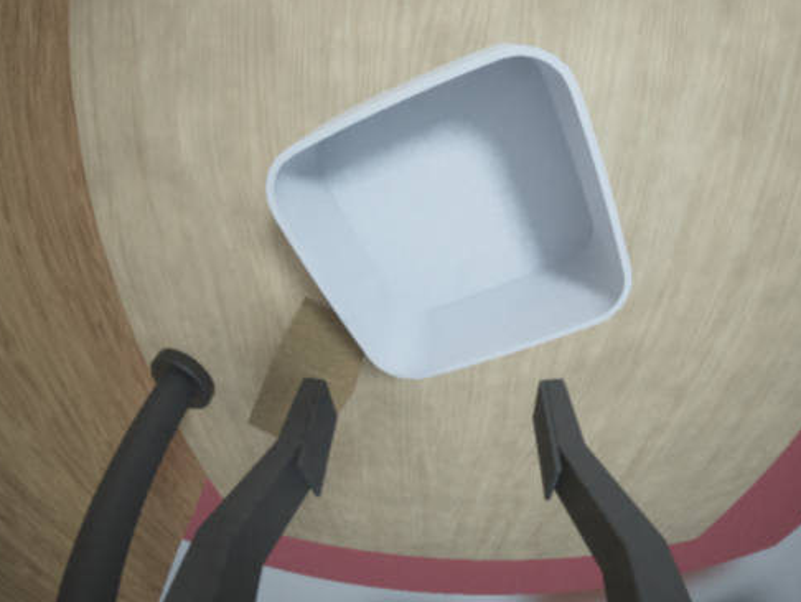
### What offset, measured in the gripper's frame, separates the fingertips from the point at (683,50) in metres? A rough figure will do.
0.18 m to the right, 0.11 m up, 0.20 m forward

### Please estimate the fingertips' distance from the box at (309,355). Report lengths in metres. A rough figure will do.
0.21 m

### If the gripper moves 0.48 m in the direction it points, is it still short of the bin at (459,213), or not? (Y/N)
N

